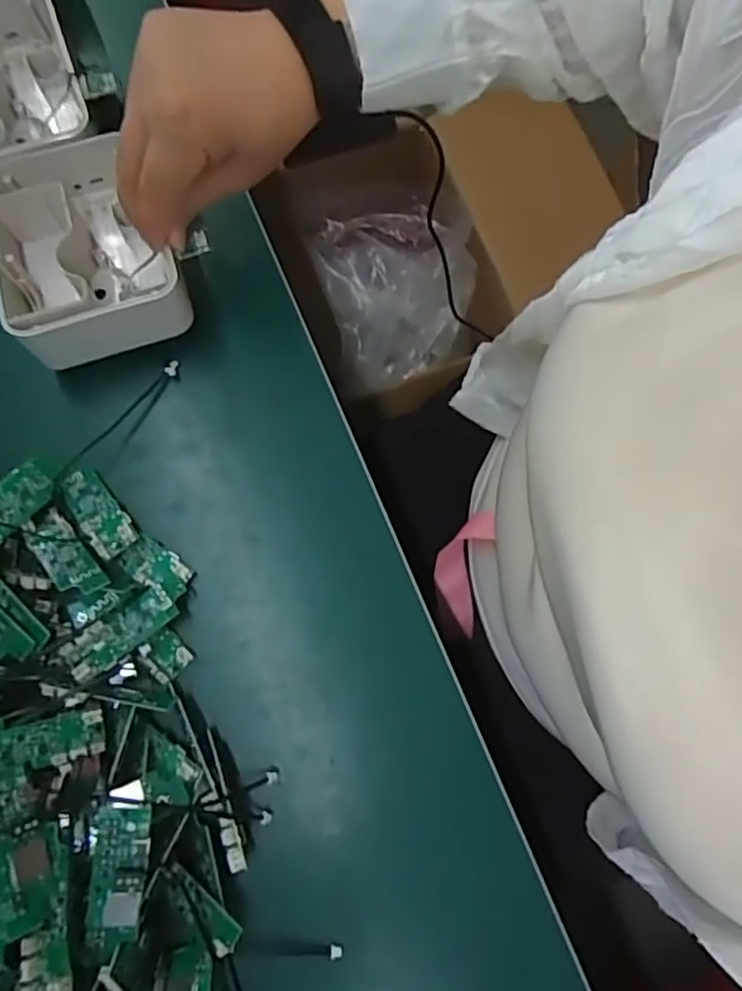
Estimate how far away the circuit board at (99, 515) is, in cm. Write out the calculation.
Opposite edges: (68, 475), (125, 550)
Physical span: about 5.5 cm
Span in pixels = sqrt((125 - 68)^2 + (550 - 475)^2) = 94 px
Focal length: about 620 px
Depth = focal length * physical span / span in pixels = 620 * 5.5 / 94 = 36.3 cm
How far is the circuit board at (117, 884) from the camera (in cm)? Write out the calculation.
Opposite edges: (116, 804), (106, 962)
Physical span: about 7.3 cm
Span in pixels = sqrt((116 - 106)^2 + (962 - 804)^2) = 158 px
Depth = focal length * physical span / span in pixels = 620 * 7.3 / 158 = 28.6 cm
